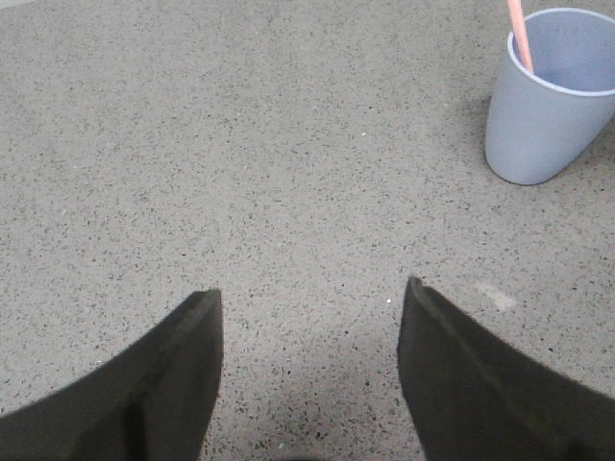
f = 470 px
Can you tell how far the chopstick at <519, 34> is from the camera?
Roughly 28.4 cm.
Kindly provide the distance between the chopstick at <519, 34> and the point at <526, 428>.
Roughly 27.4 cm.
Estimate how far from the lens the point at <586, 431> is.
Roughly 6.1 cm.
the depth at the point at <360, 72>?
Roughly 43.2 cm.
